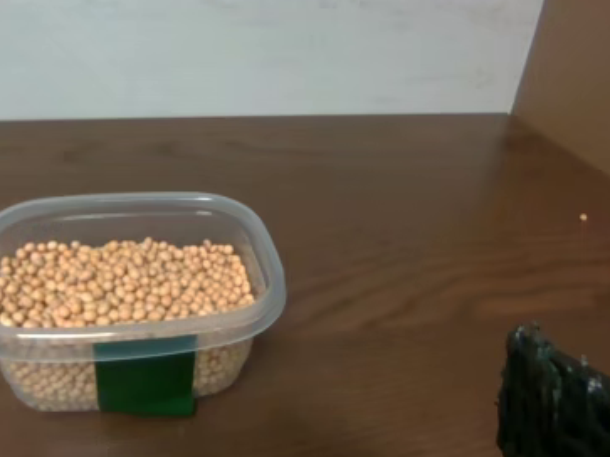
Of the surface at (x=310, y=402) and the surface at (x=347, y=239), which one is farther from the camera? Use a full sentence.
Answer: For the surface at (x=347, y=239) versus the surface at (x=310, y=402), the deeper object is the surface at (x=347, y=239).
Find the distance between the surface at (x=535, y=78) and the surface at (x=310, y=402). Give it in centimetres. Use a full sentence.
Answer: The segment joining the surface at (x=535, y=78) and the surface at (x=310, y=402) has a length of 55.2 centimeters.
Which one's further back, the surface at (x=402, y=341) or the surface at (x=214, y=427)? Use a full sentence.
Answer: Of the pair the surface at (x=402, y=341) and the surface at (x=214, y=427), the one farther out is the surface at (x=402, y=341).
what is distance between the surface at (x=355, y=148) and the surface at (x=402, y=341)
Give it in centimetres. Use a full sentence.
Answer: A string stretched from the surface at (x=355, y=148) to the surface at (x=402, y=341) would measure 27.7 centimeters.
